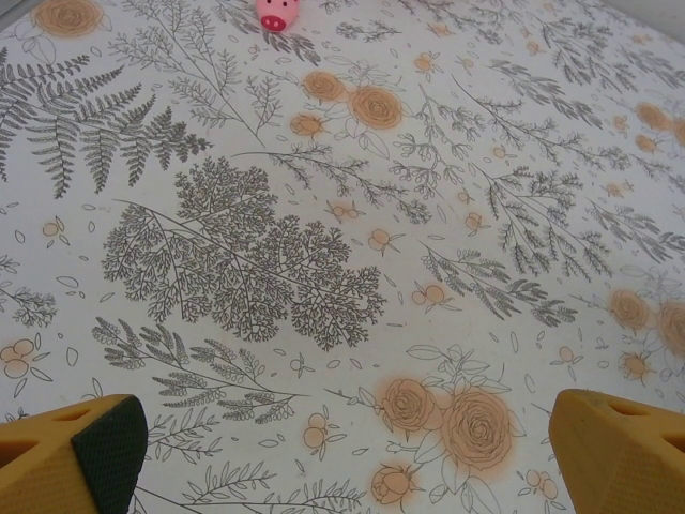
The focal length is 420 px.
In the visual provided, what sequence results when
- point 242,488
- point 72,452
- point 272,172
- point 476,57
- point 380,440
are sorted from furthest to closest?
1. point 476,57
2. point 272,172
3. point 380,440
4. point 242,488
5. point 72,452

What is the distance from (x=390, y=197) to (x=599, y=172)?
0.591ft

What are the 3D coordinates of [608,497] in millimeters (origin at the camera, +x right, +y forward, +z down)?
(49, 75, 43)

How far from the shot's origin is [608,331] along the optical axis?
0.271 metres

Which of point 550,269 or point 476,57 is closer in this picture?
point 550,269

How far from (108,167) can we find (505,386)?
0.861 feet

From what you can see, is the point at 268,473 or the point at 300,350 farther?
the point at 300,350

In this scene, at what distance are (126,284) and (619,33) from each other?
489 mm

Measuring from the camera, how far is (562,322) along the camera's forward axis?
266 mm

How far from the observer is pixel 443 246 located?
0.270m

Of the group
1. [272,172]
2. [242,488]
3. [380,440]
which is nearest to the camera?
[242,488]

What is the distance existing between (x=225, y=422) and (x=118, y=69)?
0.756 ft

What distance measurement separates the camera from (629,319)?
0.912ft

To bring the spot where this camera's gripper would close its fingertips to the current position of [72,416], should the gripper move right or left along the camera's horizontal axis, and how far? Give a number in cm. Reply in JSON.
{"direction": "left", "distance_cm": 5.3}

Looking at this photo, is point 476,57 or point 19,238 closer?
point 19,238

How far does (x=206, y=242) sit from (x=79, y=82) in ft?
0.443

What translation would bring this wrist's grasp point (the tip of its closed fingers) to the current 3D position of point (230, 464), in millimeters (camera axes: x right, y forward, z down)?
(-53, 104, 63)

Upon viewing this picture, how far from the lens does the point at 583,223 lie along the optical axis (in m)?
0.303

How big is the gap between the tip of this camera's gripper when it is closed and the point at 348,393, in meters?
0.134

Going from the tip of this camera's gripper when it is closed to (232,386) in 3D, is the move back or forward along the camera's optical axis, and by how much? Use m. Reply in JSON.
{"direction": "forward", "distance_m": 0.118}

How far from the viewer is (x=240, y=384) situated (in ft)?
0.696

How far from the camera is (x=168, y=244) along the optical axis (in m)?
0.233

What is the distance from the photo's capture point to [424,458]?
0.711ft

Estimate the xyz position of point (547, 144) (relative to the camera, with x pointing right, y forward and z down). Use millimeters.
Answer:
(164, 327, -88)

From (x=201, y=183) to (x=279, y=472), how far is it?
165 millimetres

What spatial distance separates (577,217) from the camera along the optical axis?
30.3cm

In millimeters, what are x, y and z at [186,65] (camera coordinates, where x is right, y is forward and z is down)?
(-102, 283, -130)
